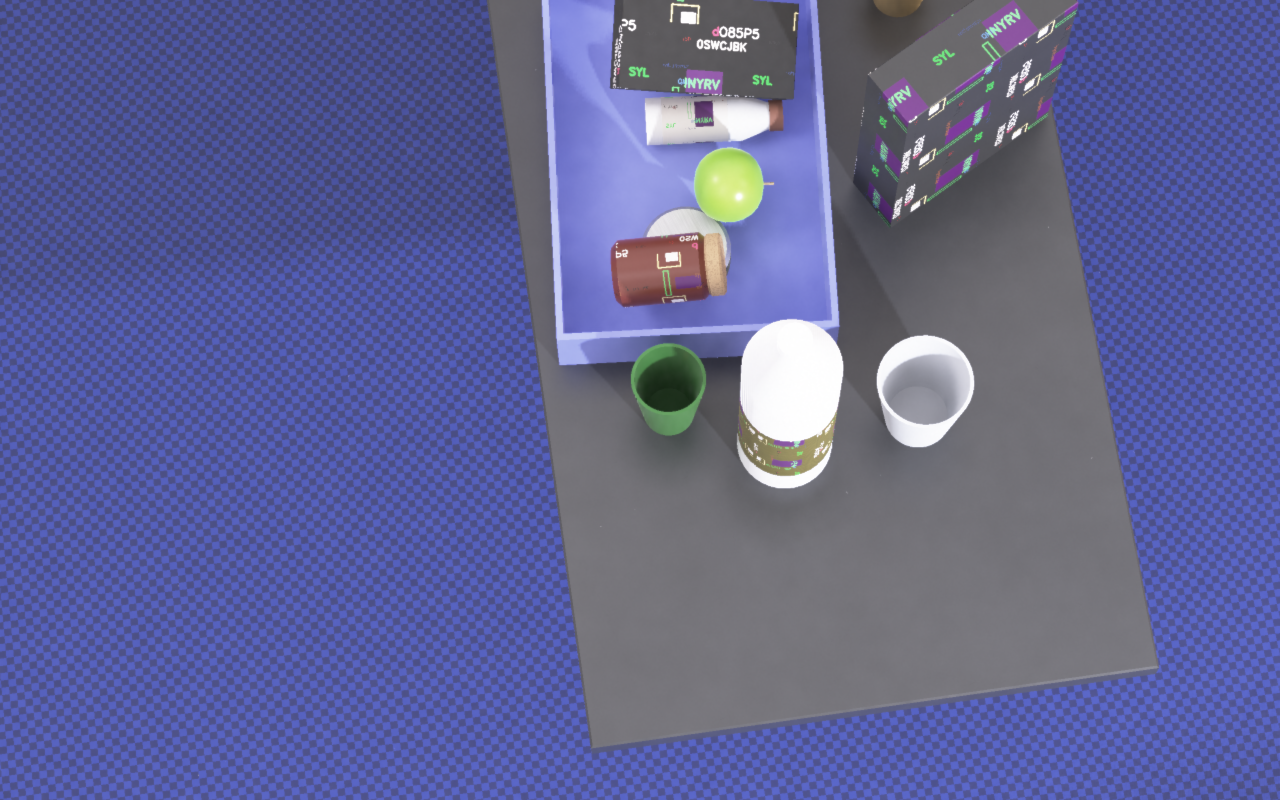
The distance from the camera to the box located at 705,47 is 3.16m.
By my estimate, point 853,460 is 3.15m from the camera.
The distance separating point 776,31 and the cup located at 923,389 is roughly 0.36m.
